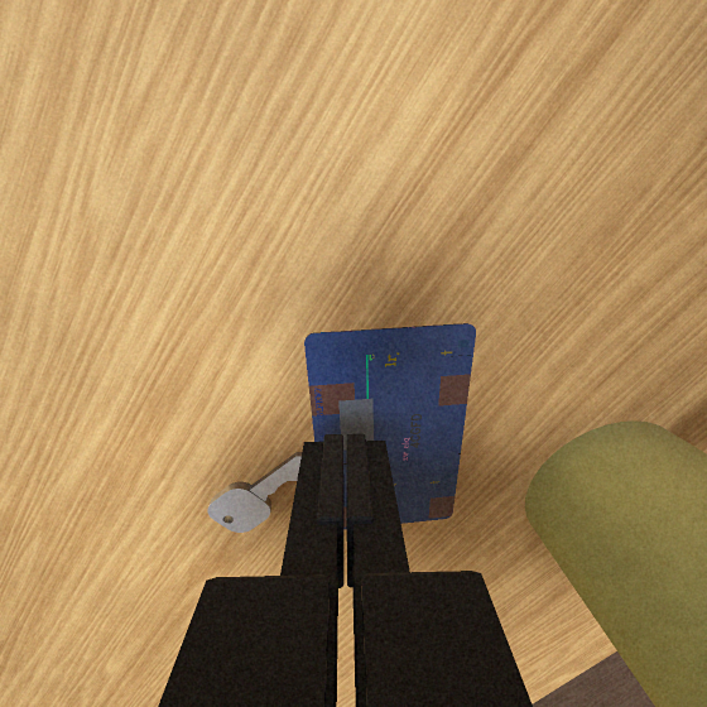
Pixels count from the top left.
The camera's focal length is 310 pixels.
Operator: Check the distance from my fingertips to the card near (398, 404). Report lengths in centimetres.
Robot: 2.9 cm.
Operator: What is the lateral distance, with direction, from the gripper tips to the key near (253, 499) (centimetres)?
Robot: Left by 3.4 cm.
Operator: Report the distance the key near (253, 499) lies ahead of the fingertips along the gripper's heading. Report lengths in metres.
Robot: 0.015 m.
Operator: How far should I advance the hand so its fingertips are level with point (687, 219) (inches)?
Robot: 1.1 in.
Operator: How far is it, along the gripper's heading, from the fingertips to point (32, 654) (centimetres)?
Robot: 1.1 cm.
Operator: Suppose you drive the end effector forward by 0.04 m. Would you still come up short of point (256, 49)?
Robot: No.
